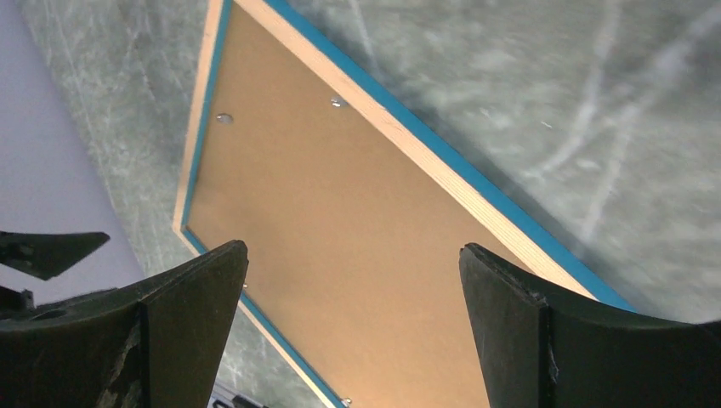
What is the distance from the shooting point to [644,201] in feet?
0.61

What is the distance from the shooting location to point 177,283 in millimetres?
96

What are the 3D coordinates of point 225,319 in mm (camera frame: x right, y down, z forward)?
(-49, 40, 127)

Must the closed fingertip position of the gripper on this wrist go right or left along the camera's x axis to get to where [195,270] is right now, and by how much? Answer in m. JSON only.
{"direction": "left", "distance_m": 0.044}

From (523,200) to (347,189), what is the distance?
128 mm

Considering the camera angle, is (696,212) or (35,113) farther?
(35,113)

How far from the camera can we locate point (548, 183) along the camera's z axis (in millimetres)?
211

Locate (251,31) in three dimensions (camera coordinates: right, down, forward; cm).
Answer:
(-8.9, -13.1, 28.1)

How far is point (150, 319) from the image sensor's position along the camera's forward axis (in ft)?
0.27

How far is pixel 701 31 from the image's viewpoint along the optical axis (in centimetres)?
15.3

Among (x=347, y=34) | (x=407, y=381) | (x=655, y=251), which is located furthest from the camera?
(x=407, y=381)

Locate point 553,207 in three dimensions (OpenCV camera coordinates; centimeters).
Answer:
(10.9, 0.3, 21.5)

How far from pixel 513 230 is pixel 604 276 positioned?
0.06m

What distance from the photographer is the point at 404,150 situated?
238 millimetres

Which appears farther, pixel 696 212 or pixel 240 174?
pixel 240 174

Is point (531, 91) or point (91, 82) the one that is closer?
point (531, 91)

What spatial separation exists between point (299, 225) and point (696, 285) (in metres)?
0.28

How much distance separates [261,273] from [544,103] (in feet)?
1.08

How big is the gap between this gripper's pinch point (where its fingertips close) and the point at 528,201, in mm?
127

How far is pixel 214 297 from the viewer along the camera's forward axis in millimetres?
118

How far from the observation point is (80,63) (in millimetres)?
489

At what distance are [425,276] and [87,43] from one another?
0.50m

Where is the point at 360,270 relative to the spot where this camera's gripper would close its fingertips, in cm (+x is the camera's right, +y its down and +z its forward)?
(0.0, 3.9, 16.4)

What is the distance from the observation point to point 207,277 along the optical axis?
0.372 ft

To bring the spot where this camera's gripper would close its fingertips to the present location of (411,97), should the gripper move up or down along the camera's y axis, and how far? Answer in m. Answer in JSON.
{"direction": "up", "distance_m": 0.087}

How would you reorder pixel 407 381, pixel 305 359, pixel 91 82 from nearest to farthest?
1. pixel 407 381
2. pixel 305 359
3. pixel 91 82

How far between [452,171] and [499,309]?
0.429 ft
